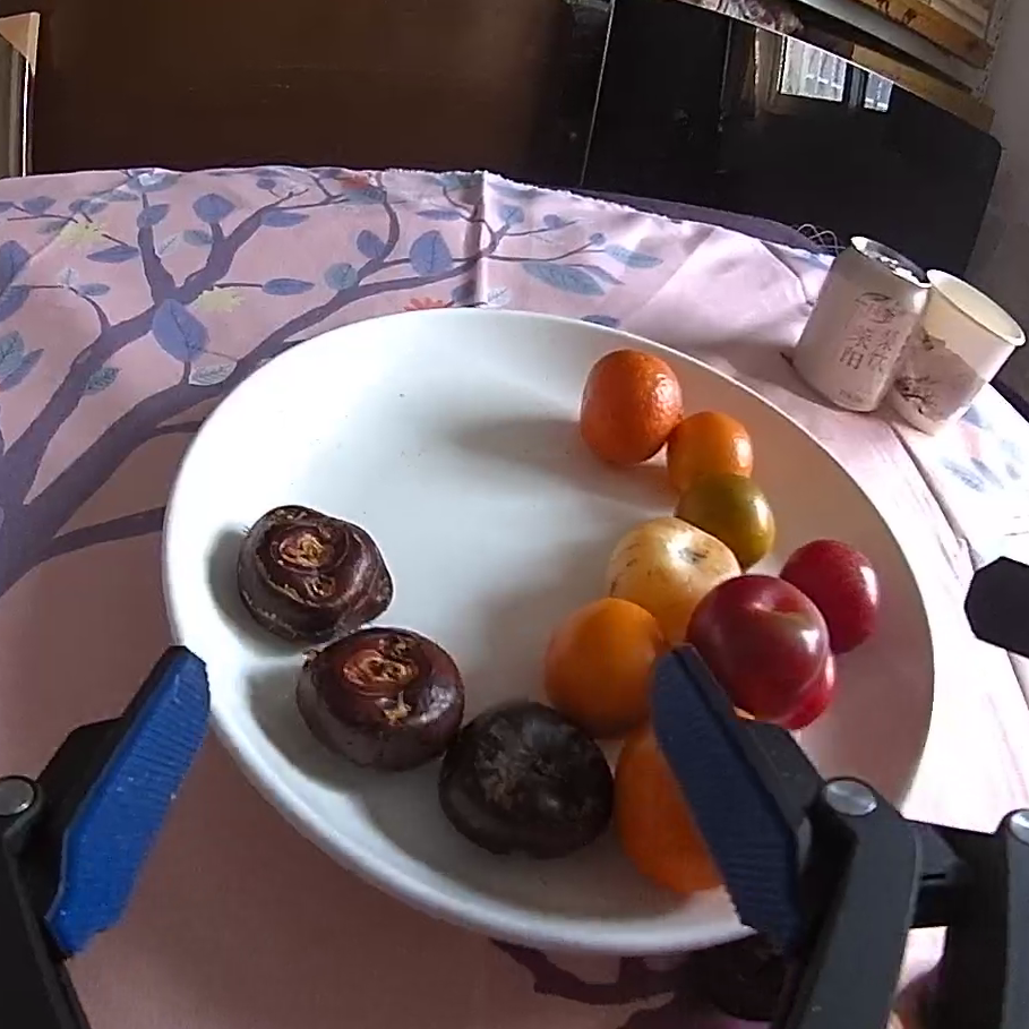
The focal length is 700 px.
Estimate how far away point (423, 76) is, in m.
0.930
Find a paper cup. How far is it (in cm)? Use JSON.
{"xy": [962, 337], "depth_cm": 30.4}
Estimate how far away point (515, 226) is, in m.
0.448
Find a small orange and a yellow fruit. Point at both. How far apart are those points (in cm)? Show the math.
Small orange: at (629, 394), depth ≈ 25.1 cm
Yellow fruit: at (667, 563), depth ≈ 19.4 cm
Gap in the image plane ≈ 5.6 cm
Depth gap = 25.1 − 19.4 = 5.7 cm
Straight-line distance = √(gap in the image plane² + depth gap²) = √(5.6² + 5.7²) = 8.0 cm
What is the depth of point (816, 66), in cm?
88.4
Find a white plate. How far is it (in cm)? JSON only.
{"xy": [428, 430], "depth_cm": 27.2}
